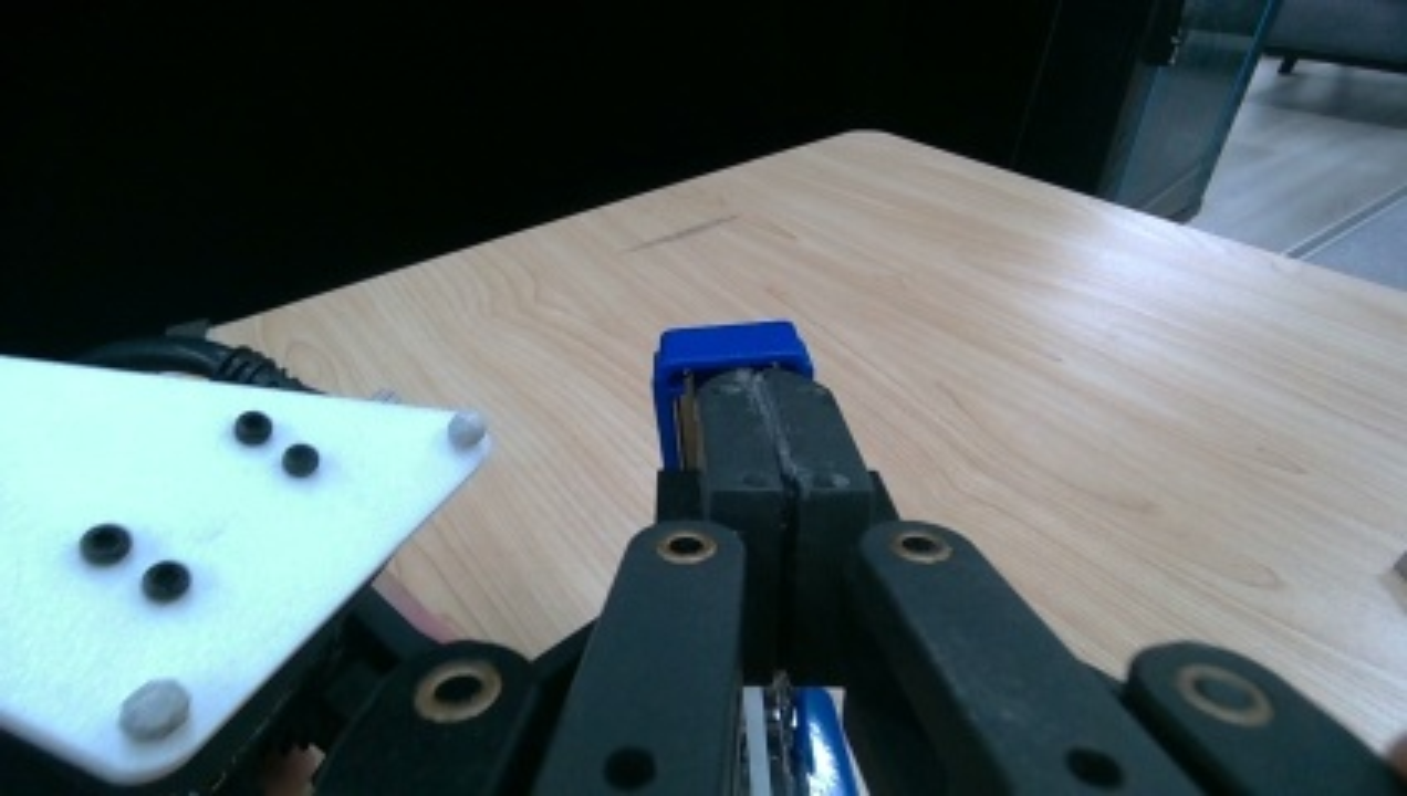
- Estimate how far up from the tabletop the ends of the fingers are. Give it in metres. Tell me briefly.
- I'd estimate 0.124 m.
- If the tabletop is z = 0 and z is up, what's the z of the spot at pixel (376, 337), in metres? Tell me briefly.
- Its height is 0.000 m.
